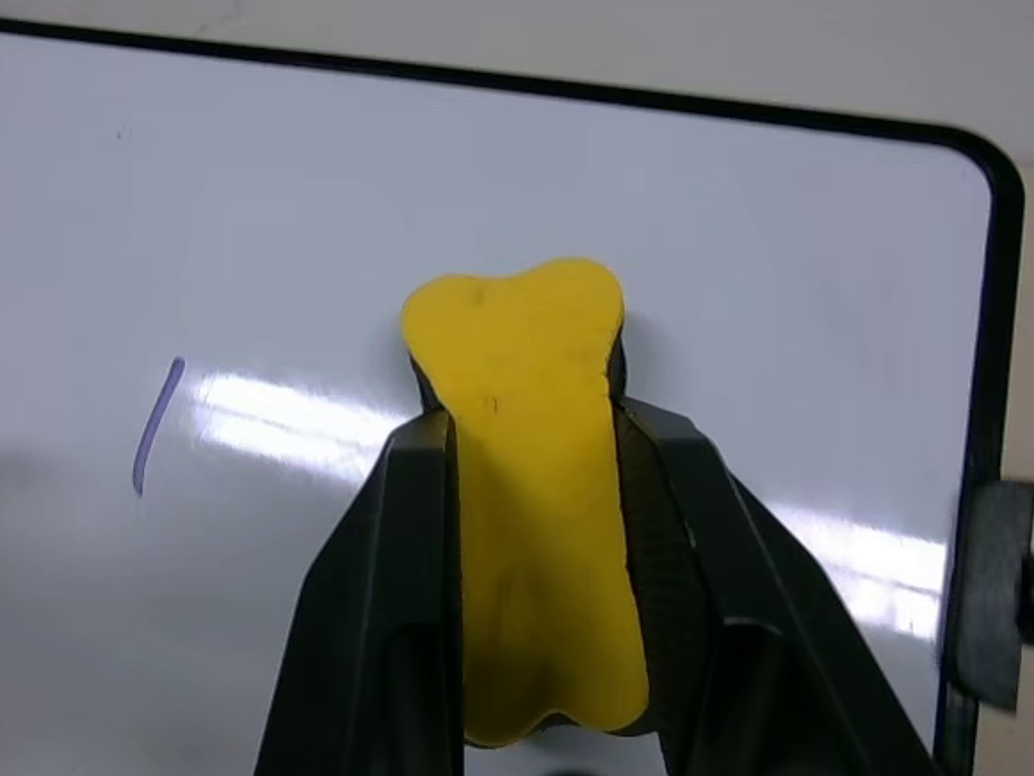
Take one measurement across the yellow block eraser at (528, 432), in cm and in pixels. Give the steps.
Actual span ≈ 6.3 cm
Edges: (508, 277), (565, 714)
Span in the image = √((565 − 508)² + (714 − 277)²) = 441 px
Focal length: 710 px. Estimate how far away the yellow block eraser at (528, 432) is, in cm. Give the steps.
Distance from the camera = focal length × actual span ÷ span in the image = 710 × 6.3 ÷ 441 = 10.1 cm
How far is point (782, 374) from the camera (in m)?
0.113
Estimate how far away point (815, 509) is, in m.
0.105
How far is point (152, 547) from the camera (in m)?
0.124
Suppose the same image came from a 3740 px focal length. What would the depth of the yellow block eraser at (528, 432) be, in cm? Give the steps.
Distance from the camera = focal length × actual span ÷ span in the image = 3740 × 6.3 ÷ 441 = 53.4 cm
